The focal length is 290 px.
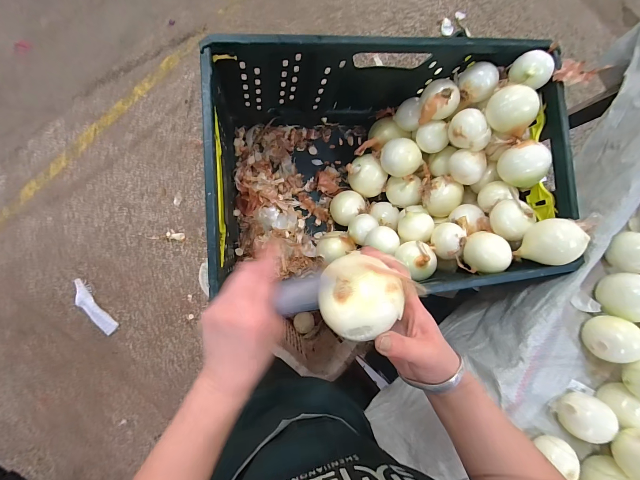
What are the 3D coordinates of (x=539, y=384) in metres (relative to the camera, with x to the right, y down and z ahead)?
(0.351, 0.231, 0.461)

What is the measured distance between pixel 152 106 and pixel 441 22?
1.405 metres

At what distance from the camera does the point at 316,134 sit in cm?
70.8

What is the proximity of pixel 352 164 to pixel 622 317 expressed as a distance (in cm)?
55.8

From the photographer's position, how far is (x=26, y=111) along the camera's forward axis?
115.9 cm

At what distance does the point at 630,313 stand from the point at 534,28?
1.637 meters

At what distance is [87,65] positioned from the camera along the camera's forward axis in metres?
1.204

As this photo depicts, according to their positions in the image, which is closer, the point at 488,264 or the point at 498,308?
the point at 488,264

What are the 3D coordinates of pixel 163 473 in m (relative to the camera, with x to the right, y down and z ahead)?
(-0.138, 0.206, 0.254)

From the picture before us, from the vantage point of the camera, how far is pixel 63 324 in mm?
1113

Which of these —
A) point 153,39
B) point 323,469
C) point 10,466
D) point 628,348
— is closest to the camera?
point 323,469

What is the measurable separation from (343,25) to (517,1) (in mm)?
900

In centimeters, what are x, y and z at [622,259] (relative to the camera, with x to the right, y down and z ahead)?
(52.7, 3.3, 50.2)

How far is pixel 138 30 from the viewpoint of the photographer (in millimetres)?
1282

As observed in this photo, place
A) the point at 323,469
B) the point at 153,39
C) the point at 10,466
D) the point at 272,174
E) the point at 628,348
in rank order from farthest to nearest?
the point at 153,39 → the point at 10,466 → the point at 272,174 → the point at 628,348 → the point at 323,469

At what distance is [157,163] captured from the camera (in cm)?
122.0

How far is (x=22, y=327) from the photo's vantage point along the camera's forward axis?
1.085 meters

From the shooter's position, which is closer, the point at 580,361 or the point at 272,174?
the point at 580,361

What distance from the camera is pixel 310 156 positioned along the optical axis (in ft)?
2.334

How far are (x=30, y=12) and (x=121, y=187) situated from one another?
32.14 inches

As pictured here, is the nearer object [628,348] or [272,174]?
[628,348]

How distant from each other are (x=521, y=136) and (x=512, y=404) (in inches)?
17.83

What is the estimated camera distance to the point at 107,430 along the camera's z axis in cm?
109.1
